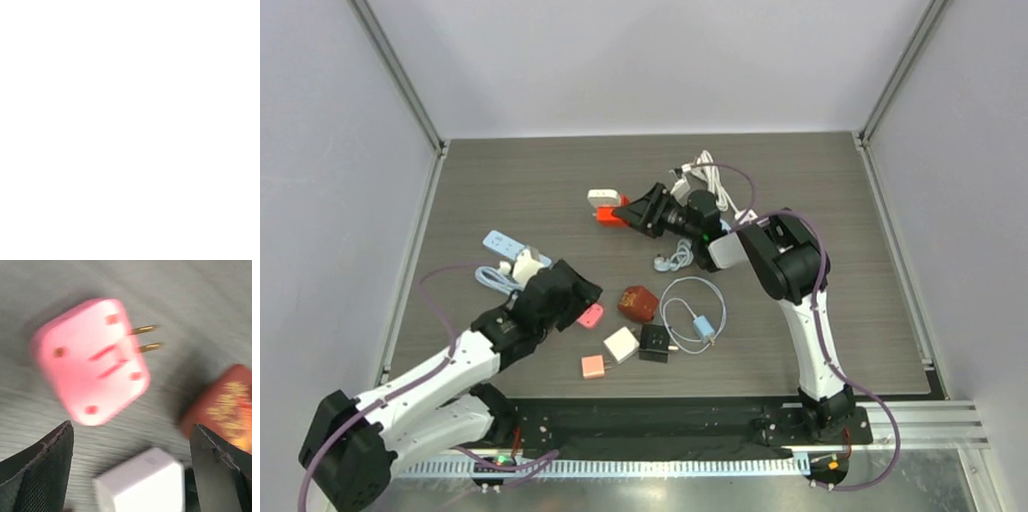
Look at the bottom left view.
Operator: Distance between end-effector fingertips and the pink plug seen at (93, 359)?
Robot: The fingertips are 48 millimeters from the pink plug seen at (93, 359).
